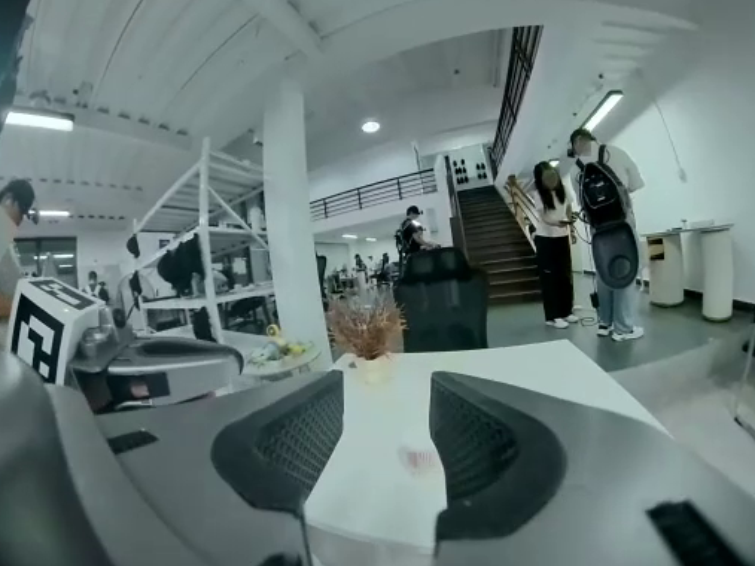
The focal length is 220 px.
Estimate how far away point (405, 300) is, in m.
1.17
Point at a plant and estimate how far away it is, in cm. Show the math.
Position in the image: (362, 328)
Endpoints: (329, 332), (404, 323)
Size in pixels = √((404 − 329)² + (332 − 323)²) = 76 px
True size ≈ 20.1 cm
Depth = focal length × true size / size in pixels = 220 × 20.1 / 76 = 58.2 cm
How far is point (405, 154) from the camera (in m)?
6.64
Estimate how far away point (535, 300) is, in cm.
263.0
